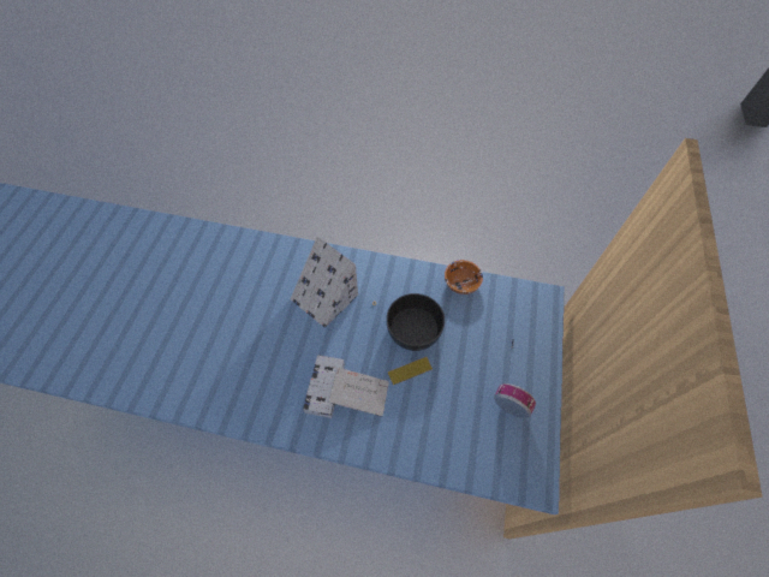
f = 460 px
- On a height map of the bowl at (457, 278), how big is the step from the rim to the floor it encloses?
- approximately 32 mm
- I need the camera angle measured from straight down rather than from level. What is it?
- approximately 31 deg
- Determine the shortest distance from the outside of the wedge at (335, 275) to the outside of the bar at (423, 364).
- approximately 192 mm
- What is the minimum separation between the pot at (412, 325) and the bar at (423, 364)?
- approximately 17 mm
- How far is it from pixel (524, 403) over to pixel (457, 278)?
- approximately 377 mm
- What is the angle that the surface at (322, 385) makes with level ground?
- approximately 0 deg
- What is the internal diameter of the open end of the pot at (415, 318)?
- approximately 133 mm
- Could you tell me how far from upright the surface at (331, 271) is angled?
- approximately 41 deg
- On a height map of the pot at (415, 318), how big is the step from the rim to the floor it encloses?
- approximately 53 mm
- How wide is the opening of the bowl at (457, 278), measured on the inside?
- approximately 89 mm
